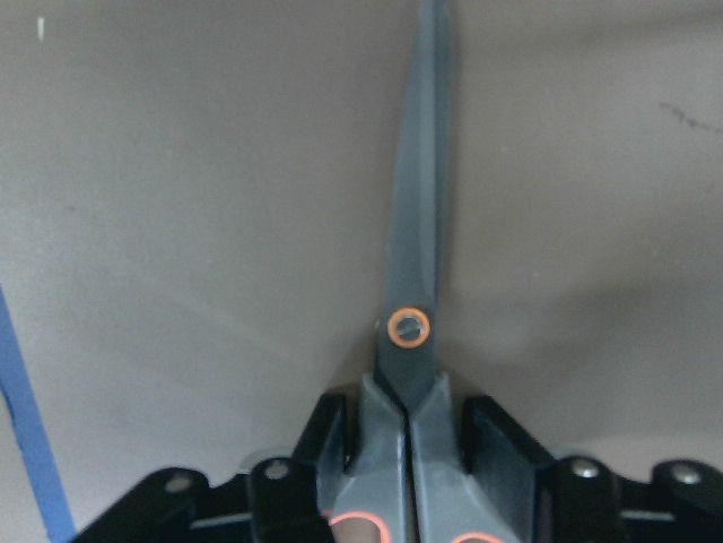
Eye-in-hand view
(1) Tell me the distance from the viewpoint to the point at (493, 368). (in cm) A rough figure will do. Number only.
Solution: 15
(2) Can you tell how far the point at (262, 277) is from the camera? (in cm) A rough figure will do. Number only.
Solution: 14
(3) What's the straight distance from the point at (528, 204) over to the point at (25, 306)? (in cm) A rough figure will do. Number only.
Solution: 14
(4) Straight-line distance, the point at (493, 368) to the point at (257, 91)? (in cm) A rough figure will do. Number only.
Solution: 10
